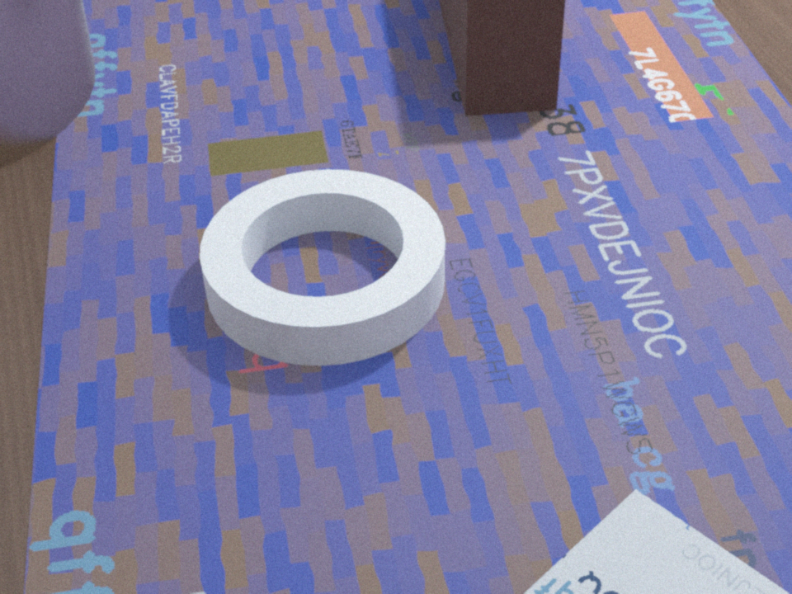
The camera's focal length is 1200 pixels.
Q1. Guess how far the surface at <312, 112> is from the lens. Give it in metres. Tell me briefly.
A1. Approximately 0.684 m.

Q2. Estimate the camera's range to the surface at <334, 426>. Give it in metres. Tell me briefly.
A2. Somewhere near 0.508 m.

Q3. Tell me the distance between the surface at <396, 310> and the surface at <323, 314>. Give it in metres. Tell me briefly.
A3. roughly 0.032 m

